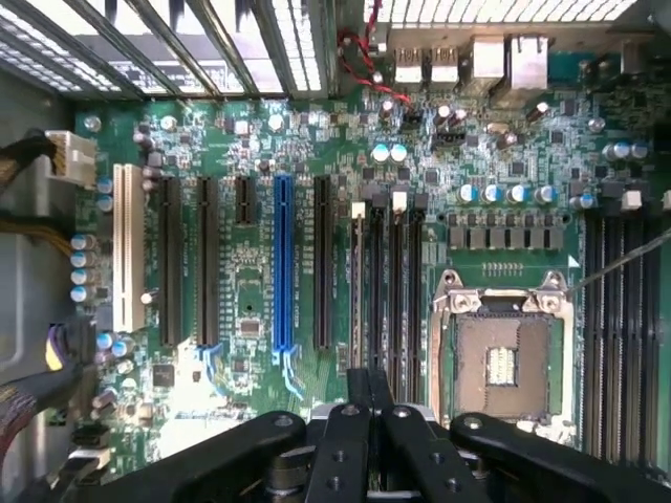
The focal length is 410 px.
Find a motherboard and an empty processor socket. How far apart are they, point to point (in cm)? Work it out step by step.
Motherboard: pixel (253, 304), depth ≈ 22.3 cm
Empty processor socket: pixel (503, 362), depth ≈ 21.8 cm
Gap in the image plane ≈ 13.7 cm
Depth gap = 22.3 − 21.8 = 0.5 cm
Total distance = √(gap in the image plane² + depth gap²) = √(13.7² + 0.5²) = 13.7 cm
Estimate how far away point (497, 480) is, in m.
0.095
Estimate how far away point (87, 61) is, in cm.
17.7
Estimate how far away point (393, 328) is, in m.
0.219
